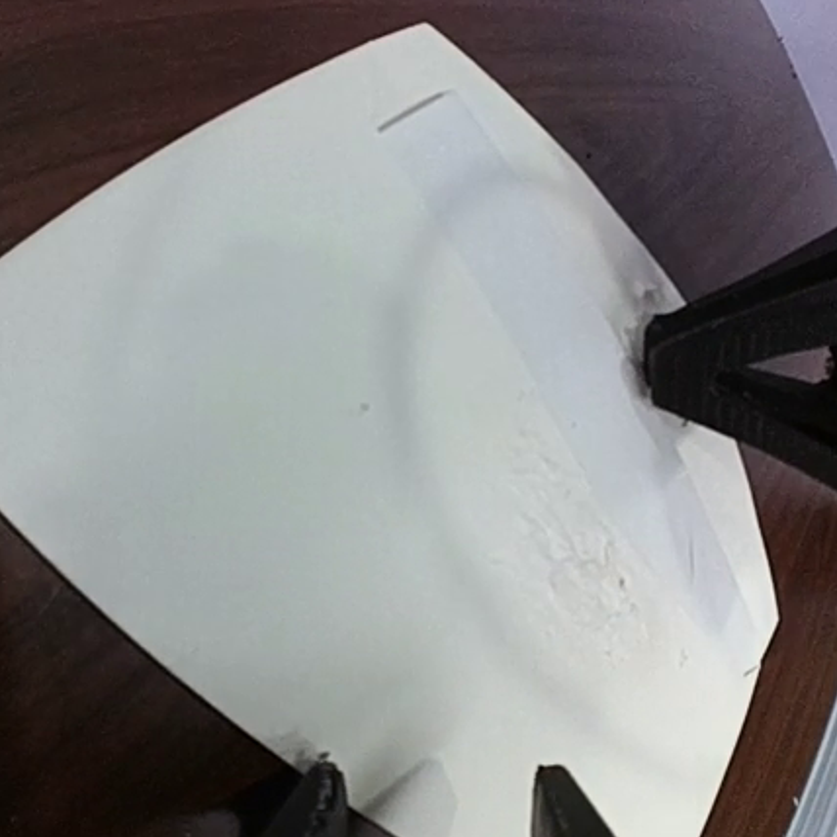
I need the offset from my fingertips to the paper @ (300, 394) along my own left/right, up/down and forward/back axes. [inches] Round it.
left 1 / up 2 / forward 1

